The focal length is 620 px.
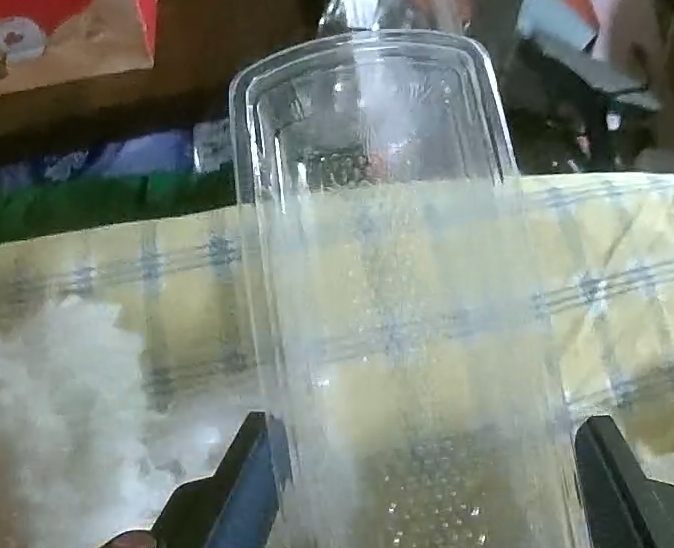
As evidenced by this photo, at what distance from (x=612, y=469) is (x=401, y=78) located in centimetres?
9.4

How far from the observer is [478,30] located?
50.8 centimetres

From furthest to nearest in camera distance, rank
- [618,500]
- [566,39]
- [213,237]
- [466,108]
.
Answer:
[566,39] > [213,237] > [466,108] > [618,500]

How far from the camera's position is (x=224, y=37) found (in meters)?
0.533

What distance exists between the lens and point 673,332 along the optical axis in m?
0.239

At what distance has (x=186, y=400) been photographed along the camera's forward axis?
213mm

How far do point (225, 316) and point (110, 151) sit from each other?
416 millimetres

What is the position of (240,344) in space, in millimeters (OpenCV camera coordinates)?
(-37, 26, 232)

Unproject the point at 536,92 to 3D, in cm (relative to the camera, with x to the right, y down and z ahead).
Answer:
(16.5, -15.4, 48.4)

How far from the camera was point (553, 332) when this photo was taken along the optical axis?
0.781ft

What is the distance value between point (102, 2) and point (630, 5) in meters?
0.516

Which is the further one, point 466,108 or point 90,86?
point 90,86

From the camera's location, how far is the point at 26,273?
241mm

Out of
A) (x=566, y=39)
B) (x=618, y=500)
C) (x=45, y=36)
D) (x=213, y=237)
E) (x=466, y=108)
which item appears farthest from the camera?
(x=566, y=39)

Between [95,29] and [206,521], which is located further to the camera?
[95,29]

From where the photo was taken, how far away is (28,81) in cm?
49.0

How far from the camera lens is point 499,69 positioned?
487 millimetres

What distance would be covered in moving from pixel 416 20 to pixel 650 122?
0.238 metres

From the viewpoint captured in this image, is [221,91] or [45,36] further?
[221,91]

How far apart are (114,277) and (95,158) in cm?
39.1

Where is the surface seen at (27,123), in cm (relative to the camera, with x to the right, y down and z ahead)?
(-28.2, -13.2, 49.6)

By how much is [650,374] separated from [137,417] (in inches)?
7.86

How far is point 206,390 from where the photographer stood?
0.215 meters
